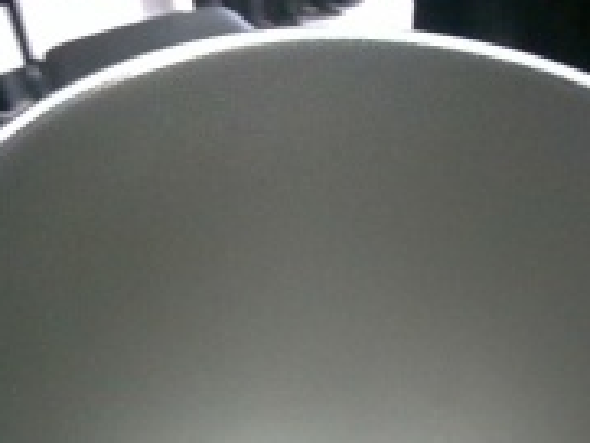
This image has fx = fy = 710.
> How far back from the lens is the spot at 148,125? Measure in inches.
Approximately 3.3 inches.
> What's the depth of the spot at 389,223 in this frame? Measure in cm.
I'd say 9.9 centimeters.
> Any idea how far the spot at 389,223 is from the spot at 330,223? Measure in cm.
0.8 centimeters or so.
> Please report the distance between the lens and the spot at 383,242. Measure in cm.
I'd say 10.0 centimeters.
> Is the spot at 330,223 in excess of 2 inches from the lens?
Yep.
